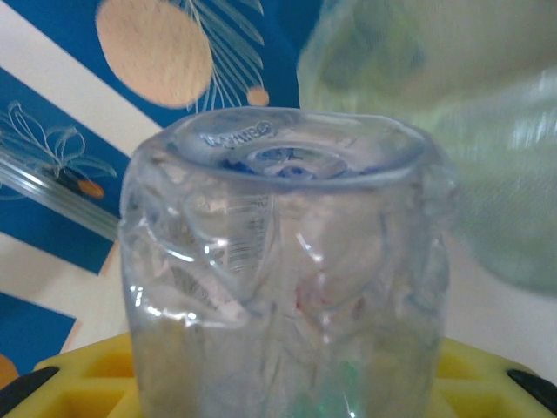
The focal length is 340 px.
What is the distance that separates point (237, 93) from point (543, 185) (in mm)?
428

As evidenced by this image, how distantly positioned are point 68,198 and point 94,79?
0.387 m

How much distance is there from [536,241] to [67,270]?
0.876 m

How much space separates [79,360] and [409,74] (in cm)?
37.0

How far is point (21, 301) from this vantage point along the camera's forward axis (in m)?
0.706

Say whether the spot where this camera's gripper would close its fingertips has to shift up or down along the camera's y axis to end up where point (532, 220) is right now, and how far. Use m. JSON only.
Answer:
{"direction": "up", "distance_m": 0.026}

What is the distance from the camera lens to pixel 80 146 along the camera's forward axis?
2.227 ft

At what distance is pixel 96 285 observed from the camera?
83.0 centimetres

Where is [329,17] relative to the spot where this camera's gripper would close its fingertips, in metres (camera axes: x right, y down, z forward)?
(0.044, -0.198, 0.198)

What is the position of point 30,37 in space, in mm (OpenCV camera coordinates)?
(-363, -251, 498)

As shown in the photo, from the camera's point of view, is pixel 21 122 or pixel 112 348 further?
pixel 21 122

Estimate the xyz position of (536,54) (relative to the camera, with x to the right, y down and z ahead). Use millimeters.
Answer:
(257, -153, 335)

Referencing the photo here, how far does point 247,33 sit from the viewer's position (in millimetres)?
446

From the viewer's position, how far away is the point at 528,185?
0.635 ft

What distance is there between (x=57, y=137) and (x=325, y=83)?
0.621 metres

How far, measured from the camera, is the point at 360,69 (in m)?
0.314

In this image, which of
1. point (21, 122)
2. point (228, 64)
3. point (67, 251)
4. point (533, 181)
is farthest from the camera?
point (67, 251)

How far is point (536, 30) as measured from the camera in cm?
32.1

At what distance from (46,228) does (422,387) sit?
2.987 feet

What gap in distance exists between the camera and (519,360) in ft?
1.037

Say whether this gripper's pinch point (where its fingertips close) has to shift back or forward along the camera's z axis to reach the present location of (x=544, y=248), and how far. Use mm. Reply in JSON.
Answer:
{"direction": "forward", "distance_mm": 157}

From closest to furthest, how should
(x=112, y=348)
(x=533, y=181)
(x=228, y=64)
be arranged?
(x=112, y=348) < (x=533, y=181) < (x=228, y=64)

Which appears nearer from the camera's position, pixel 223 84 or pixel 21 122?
pixel 223 84

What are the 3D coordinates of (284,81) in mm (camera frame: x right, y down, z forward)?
(11, -184, 493)

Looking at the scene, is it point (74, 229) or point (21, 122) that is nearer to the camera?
point (21, 122)

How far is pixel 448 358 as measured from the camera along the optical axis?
0.071 m

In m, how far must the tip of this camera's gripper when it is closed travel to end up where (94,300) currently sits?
0.866
